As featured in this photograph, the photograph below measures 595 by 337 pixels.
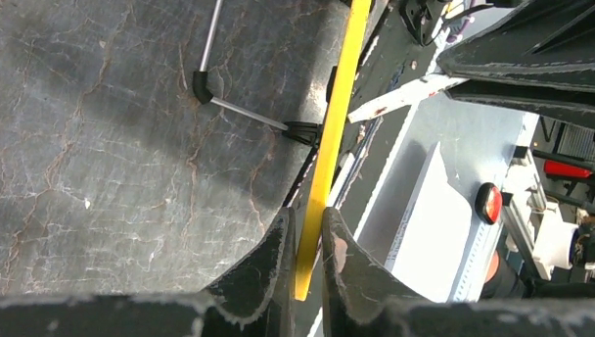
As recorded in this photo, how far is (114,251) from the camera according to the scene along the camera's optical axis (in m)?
0.305

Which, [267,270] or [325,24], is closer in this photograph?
[267,270]

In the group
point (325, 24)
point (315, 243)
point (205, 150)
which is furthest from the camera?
point (325, 24)

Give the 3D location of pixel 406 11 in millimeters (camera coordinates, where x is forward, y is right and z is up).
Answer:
(507, 133, 191)

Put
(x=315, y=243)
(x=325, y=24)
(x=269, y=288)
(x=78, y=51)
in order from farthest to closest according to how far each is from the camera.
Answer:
(x=325, y=24) → (x=78, y=51) → (x=315, y=243) → (x=269, y=288)

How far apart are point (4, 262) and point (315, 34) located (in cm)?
31.3

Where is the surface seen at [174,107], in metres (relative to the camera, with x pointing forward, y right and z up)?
(0.323, -0.092, 0.046)

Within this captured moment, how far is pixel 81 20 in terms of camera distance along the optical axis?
0.885 ft

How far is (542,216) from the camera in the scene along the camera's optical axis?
0.982 m

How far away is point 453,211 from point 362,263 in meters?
0.589

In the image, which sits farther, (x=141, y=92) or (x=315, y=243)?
(x=141, y=92)

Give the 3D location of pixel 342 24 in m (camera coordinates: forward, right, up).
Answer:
(0.441, 0.047, 0.152)

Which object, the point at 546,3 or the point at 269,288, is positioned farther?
the point at 546,3

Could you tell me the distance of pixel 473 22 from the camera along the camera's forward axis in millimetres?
643

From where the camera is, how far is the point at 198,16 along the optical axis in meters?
0.325

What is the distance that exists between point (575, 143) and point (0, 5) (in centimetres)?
426.2

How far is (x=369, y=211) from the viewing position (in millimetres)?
518

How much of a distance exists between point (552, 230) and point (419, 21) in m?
0.719

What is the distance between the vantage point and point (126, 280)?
1.035ft

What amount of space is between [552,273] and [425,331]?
119.0 centimetres

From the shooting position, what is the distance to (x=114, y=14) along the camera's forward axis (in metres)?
0.283

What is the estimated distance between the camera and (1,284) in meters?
0.260

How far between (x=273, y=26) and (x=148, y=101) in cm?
13.6
